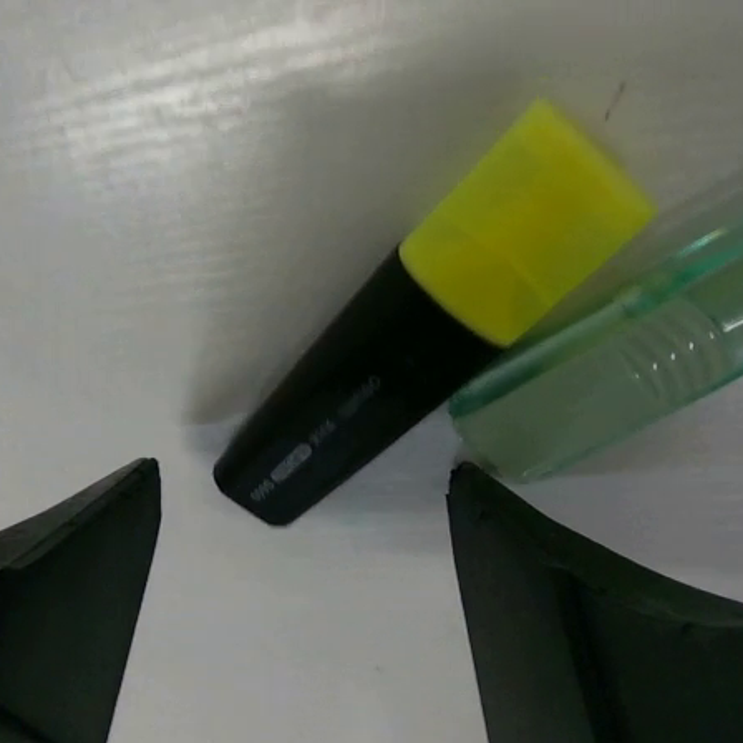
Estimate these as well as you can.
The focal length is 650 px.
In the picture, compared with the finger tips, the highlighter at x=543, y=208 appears higher.
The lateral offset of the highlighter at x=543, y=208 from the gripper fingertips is 39 millimeters right.
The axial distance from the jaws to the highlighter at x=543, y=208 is 5 millimeters.
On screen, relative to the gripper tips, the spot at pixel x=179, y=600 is lower.
